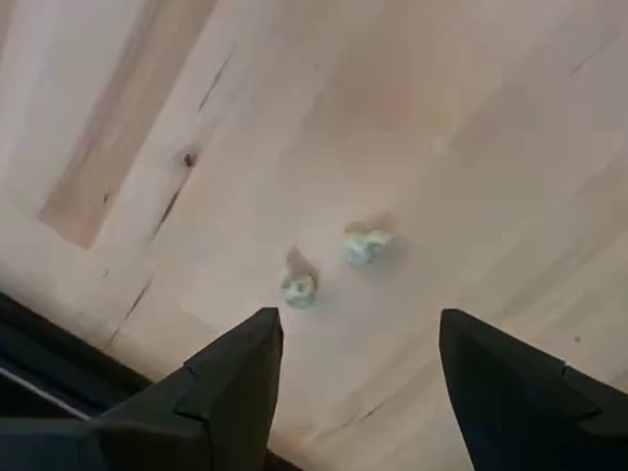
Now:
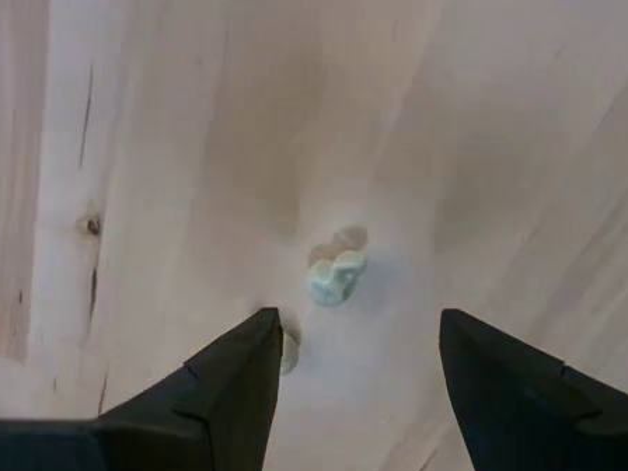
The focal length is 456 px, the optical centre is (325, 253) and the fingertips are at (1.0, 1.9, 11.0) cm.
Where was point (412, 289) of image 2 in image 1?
[418, 268]
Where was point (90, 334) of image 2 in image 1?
[154, 239]
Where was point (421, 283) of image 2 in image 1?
[425, 266]
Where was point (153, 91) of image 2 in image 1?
[274, 78]
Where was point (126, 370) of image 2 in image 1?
[170, 278]
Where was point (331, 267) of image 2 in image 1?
[365, 239]
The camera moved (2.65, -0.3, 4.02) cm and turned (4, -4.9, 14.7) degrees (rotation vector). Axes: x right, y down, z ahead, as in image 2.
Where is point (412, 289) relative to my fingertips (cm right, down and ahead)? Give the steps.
Match in image 1: (418, 268)
Lens distortion: small
With the camera's turn undone = (418, 268) rotated by (-4, 4.9, -14.7) degrees = (464, 271)
Parallax in x = 464 - 412 = 52 px
Pixels from centre = 464 - 325 = 139 px
Depth = (focal length × move right - pixels from centre × move ahead) / parallax = (456 × 2.65 - 139 × 4.02) / 52 = (1208.4 - 558.78) / 52 = 649.62 / 52 = 12.5 cm
Right of the camera = (x - centre x) × depth / focal length = (412 - 325) × 12.5 / 456 = 2.4 cm
Down from the camera = (y - centre y) × depth / focal length = (289 - 253) × 12.5 / 456 = 1.0 cm
Offset = (right, down, depth) - fingertips = (2.4, 1.0, 12.5) - (1.0, 1.9, 11.0) = (1.4, -0.9, 1.5) cm
Between the fingers? no
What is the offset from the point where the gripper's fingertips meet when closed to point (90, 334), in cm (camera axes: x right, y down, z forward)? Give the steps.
Match in image 1: (154, 239)
Lens distortion: small
With the camera's turn undone = (154, 239) rotated by (-4, 4.9, -14.7) degrees = (202, 308)
Parallax in x = 202 - 90 = 112 px
Pixels from centre = 202 - 325 = -123 px
Depth = (focal length × move right - pixels from centre × move ahead) / parallax = (456 × 2.65 - (-123) × 4.02) / 112 = (1208.4 - (-494.46)) / 112 = 1702.86 / 112 = 15.2 cm
Right of the camera = (x - centre x) × depth / focal length = (90 - 325) × 15.2 / 456 = -7.8 cm
Down from the camera = (y - centre y) × depth / focal length = (334 - 253) × 15.2 / 456 = 2.7 cm
Offset = (right, down, depth) - fingertips = (-7.8, 2.7, 15.2) - (1.0, 1.9, 11.0) = (-8.8, 0.8, 4.2) cm
Between the fingers? no
